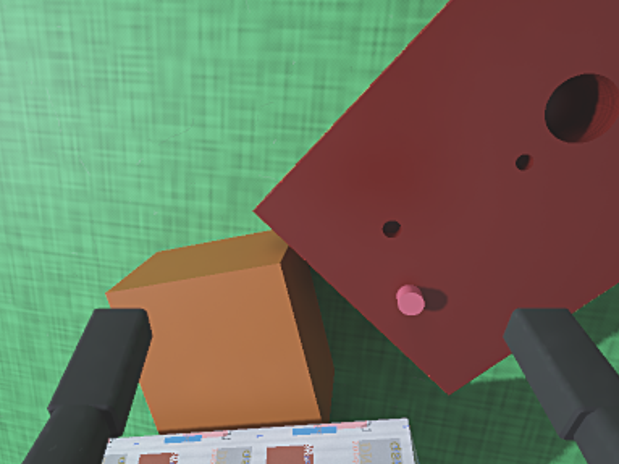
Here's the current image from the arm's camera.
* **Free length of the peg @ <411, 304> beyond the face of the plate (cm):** 0.7
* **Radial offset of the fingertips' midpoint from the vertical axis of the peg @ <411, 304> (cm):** 4.8
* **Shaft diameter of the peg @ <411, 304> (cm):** 1.0
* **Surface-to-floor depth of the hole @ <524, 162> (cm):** 0.7
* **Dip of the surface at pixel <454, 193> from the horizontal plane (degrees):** 0
